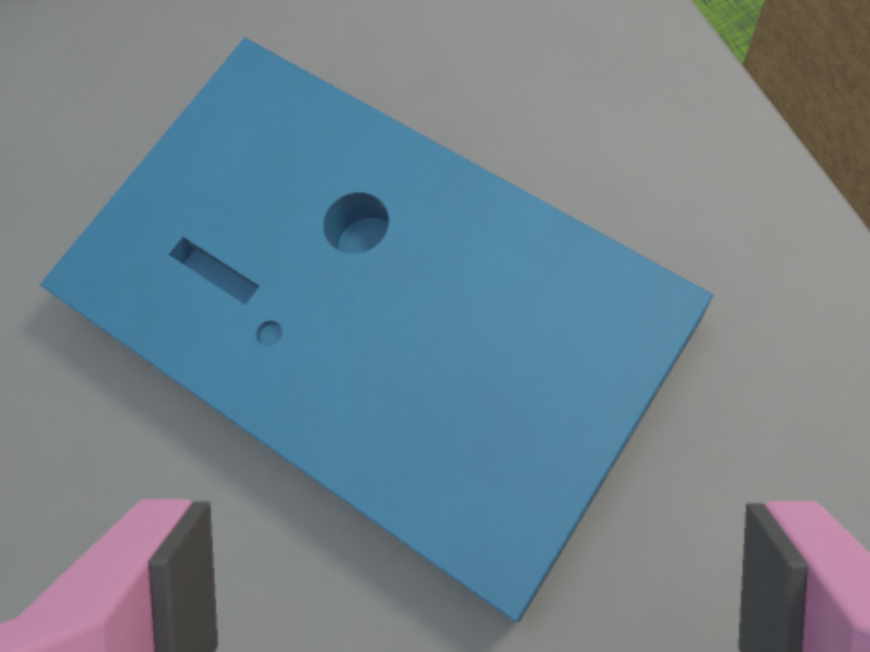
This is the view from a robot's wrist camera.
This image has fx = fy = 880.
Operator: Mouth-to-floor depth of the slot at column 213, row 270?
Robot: 1 centimeter
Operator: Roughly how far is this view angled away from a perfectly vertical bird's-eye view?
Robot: 19 deg
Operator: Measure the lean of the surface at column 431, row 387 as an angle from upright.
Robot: 90 deg
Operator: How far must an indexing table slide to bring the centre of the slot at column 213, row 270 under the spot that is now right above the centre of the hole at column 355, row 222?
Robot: 5 centimeters
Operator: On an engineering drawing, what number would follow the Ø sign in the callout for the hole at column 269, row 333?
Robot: 1 centimeter
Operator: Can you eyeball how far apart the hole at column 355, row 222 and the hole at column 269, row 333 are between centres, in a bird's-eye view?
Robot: 5 centimeters
